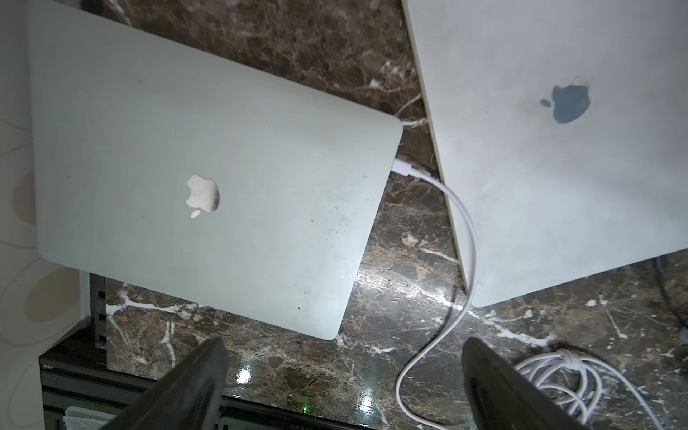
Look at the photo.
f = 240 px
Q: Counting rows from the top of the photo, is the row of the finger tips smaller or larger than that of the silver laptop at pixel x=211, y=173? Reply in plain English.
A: The row number is larger for the finger tips.
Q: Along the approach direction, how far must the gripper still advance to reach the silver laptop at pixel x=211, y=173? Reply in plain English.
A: For the fingertips to be even with the silver laptop at pixel x=211, y=173, the arm must advance 140 mm.
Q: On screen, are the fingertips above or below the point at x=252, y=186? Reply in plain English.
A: The fingertips appear below the point at x=252, y=186 in the picture.
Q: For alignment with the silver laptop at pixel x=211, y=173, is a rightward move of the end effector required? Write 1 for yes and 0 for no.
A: 0
